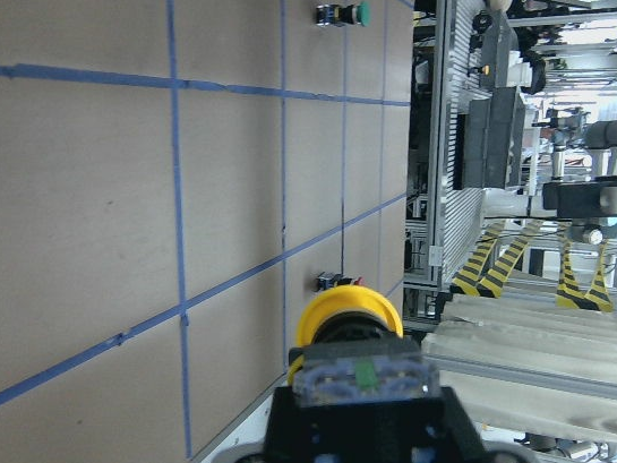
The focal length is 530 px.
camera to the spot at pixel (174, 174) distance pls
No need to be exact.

55 cm

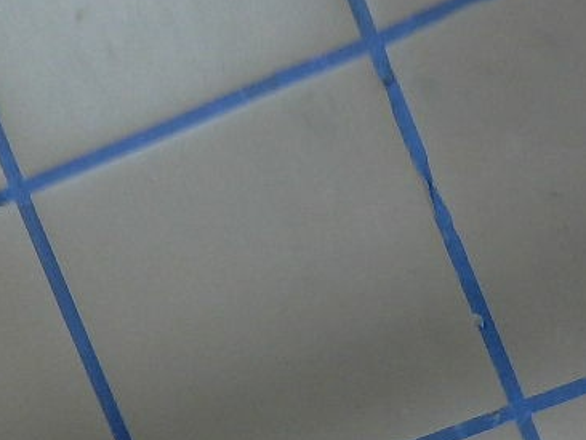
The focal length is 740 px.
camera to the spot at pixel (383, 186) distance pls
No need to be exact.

44 cm

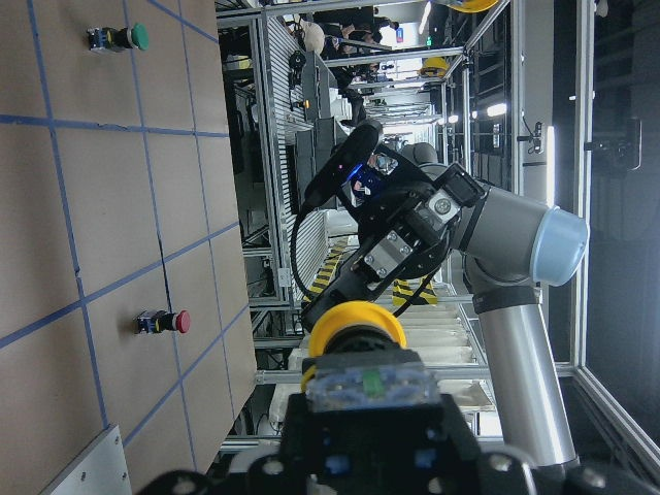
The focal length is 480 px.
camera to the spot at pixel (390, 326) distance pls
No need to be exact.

20 cm

